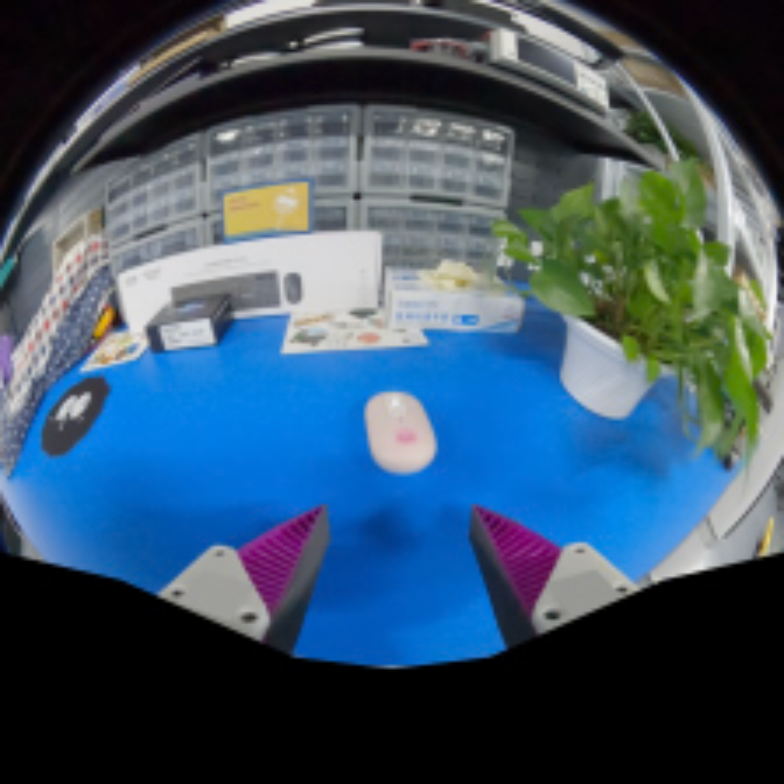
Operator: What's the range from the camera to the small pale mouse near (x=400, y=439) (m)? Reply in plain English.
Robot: It's roughly 0.253 meters from the lens.
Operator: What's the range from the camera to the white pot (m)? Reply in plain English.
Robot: It's roughly 0.314 meters from the lens.
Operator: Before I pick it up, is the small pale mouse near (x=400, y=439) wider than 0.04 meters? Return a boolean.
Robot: True
